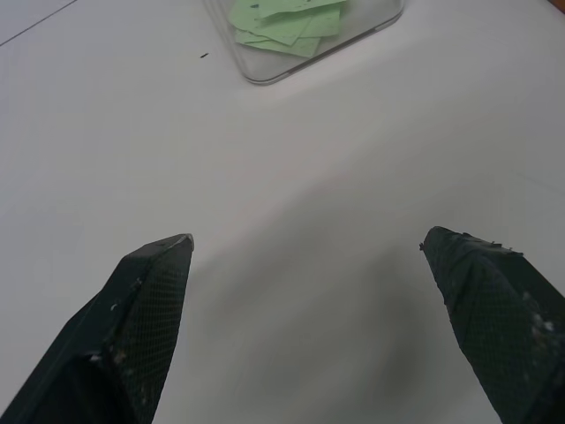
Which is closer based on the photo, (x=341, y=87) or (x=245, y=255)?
(x=245, y=255)

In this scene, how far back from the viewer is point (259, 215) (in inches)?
6.31

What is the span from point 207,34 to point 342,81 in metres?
0.092

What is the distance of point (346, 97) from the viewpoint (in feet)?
0.596

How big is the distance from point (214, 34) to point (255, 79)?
48mm

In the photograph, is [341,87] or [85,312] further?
[341,87]

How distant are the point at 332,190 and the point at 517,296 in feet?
0.333

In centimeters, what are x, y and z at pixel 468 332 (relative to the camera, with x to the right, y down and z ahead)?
(4.3, 2.8, 7.9)

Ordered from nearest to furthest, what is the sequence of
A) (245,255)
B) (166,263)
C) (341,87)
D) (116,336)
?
1. (116,336)
2. (166,263)
3. (245,255)
4. (341,87)

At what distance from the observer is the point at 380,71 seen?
18.3 cm

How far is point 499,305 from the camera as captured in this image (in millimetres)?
68

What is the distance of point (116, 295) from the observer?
2.54 inches

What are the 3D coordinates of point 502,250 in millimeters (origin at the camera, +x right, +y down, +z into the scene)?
(48, 8, 75)

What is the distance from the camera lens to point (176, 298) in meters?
0.084

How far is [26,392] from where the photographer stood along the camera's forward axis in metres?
0.054

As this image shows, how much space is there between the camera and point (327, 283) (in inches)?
5.39

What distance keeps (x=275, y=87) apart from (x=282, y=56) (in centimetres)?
1.7

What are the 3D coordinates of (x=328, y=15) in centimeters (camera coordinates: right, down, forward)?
(2.5, -10.8, 18.8)

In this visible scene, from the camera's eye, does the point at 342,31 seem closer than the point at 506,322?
No

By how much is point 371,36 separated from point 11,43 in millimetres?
261

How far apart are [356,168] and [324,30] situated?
0.271ft

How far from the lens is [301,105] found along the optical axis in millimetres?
185

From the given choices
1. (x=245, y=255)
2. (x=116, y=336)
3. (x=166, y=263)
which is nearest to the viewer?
(x=116, y=336)
